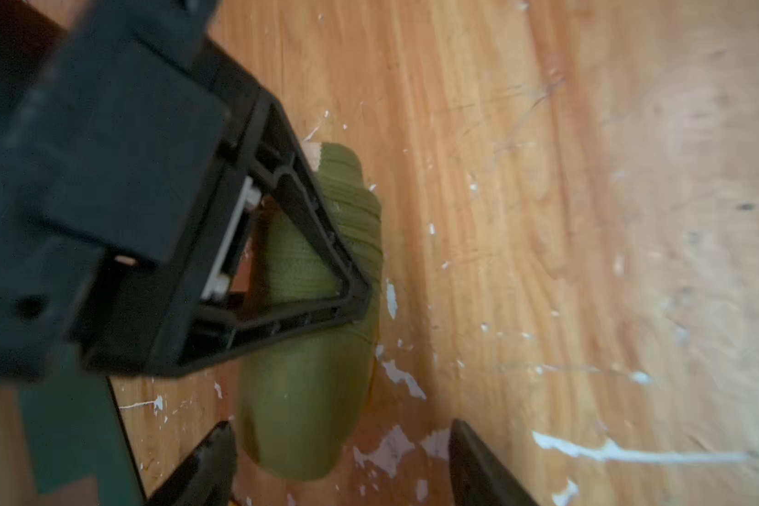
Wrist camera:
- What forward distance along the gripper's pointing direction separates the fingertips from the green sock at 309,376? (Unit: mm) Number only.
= 16
